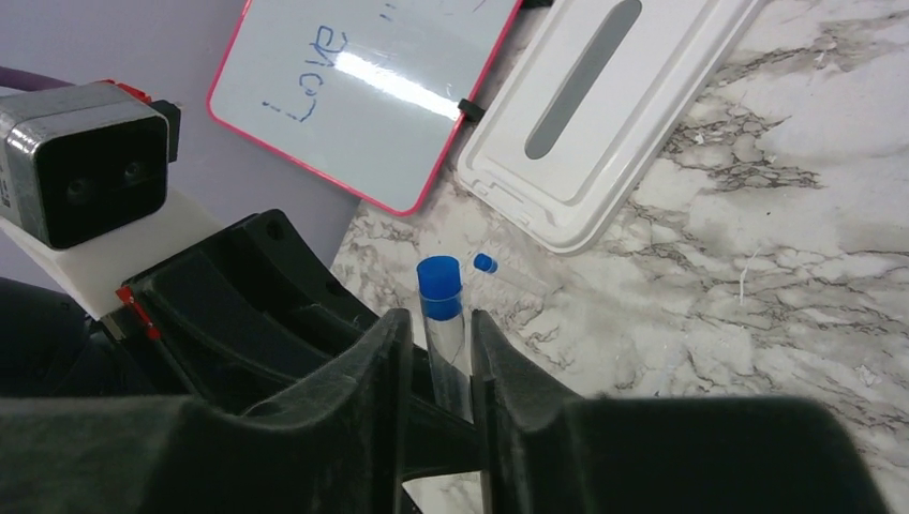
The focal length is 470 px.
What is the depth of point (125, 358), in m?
0.151
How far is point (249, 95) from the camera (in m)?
0.563
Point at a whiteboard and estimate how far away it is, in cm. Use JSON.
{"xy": [348, 74], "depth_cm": 55.1}
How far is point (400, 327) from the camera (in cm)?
12.6
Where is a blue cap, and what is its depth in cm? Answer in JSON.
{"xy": [436, 268], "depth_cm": 13.7}
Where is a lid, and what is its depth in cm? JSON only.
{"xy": [604, 82], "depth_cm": 41.9}
